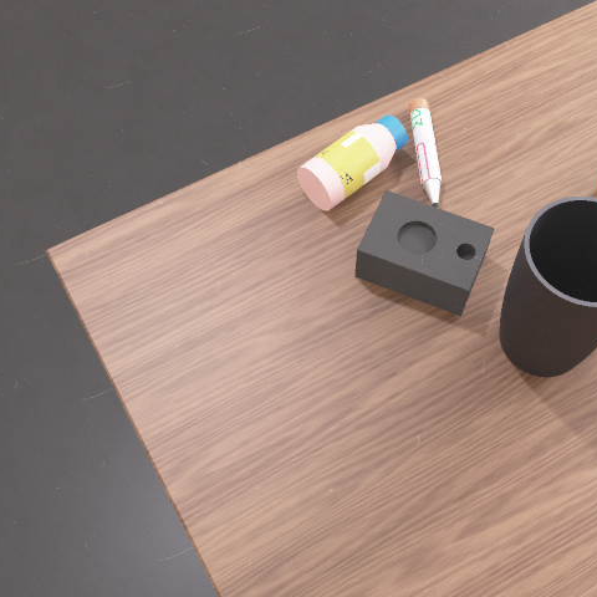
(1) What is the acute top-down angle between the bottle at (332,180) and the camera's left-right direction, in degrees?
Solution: ~41°
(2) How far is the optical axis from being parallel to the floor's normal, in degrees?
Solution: ~28°
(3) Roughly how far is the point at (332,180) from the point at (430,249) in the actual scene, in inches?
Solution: ~3.8 inches
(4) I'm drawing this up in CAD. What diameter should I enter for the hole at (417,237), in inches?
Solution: ~1.2 inches
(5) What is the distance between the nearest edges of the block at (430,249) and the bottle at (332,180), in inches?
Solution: ~1.1 inches
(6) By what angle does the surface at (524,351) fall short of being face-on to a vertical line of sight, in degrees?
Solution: ~84°
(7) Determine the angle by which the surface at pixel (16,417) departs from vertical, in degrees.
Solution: ~90°
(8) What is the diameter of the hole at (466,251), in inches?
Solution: ~0.6 inches
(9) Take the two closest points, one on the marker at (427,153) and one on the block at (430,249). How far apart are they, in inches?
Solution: ~0.7 inches
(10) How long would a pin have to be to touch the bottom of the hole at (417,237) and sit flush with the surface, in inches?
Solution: ~0.2 inches
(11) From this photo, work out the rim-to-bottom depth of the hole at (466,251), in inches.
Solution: ~0.4 inches
